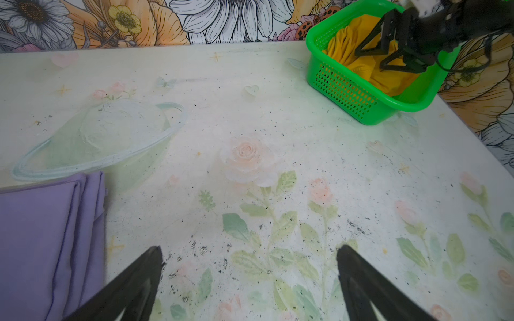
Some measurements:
Which way should you move, and how far in each direction, so you point directly at the green basket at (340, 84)? Report lengths in centimeters. Return JSON. Positive means right and up.

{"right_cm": 19.3, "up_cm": 4.2}

Determine the axial distance between the fingertips and the green basket. Report lengths in centimeters. Return JSON.

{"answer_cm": 33.6}

